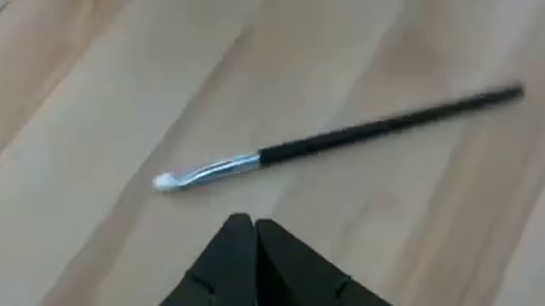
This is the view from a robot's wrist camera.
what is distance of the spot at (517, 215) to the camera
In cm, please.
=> About 18.2 centimeters.
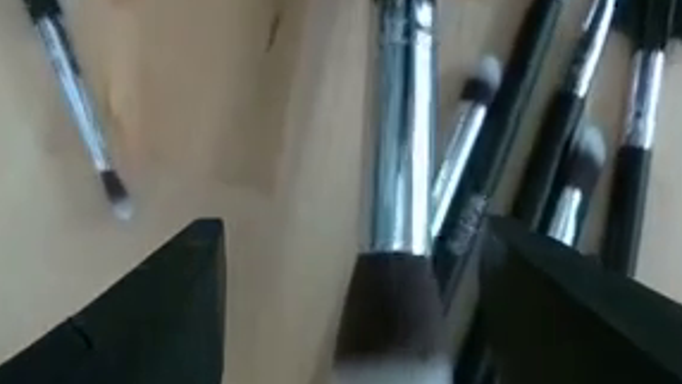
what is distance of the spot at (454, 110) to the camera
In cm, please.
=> About 15.5 centimeters.
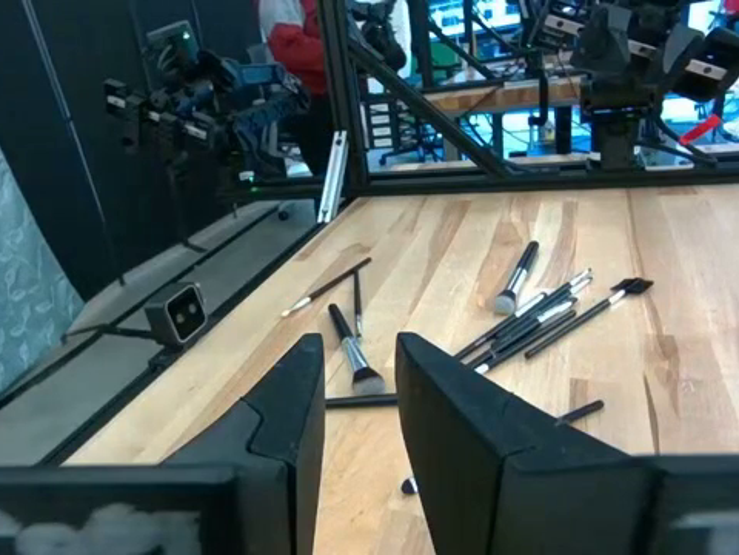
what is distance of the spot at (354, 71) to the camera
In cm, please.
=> About 72.2 centimeters.
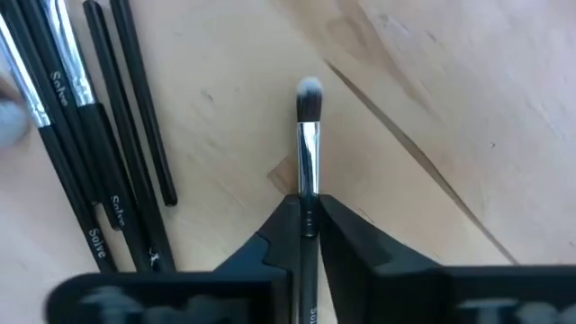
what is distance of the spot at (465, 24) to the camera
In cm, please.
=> About 7.9 centimeters.
